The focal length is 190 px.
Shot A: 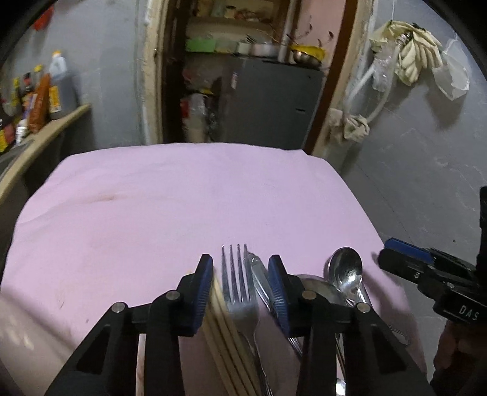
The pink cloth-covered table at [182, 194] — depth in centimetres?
18.3

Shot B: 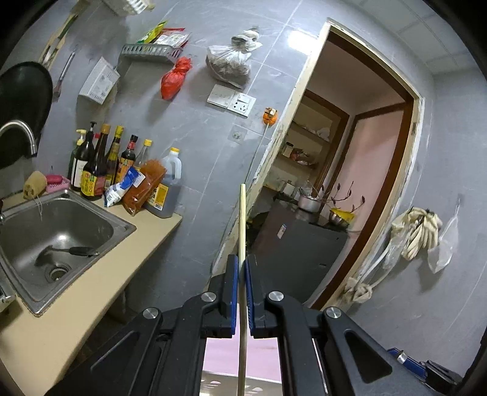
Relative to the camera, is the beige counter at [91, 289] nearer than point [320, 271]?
yes

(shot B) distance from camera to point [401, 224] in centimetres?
67.0

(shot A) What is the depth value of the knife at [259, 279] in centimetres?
14.3

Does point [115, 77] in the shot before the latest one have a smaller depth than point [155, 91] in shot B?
yes

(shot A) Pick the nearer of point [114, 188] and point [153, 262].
point [153, 262]

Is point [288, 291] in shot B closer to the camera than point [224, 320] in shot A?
no

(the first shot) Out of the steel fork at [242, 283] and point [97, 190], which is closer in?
steel fork at [242, 283]

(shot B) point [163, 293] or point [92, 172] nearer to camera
point [92, 172]

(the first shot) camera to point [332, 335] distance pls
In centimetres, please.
5.2

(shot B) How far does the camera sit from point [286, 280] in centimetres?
127.1

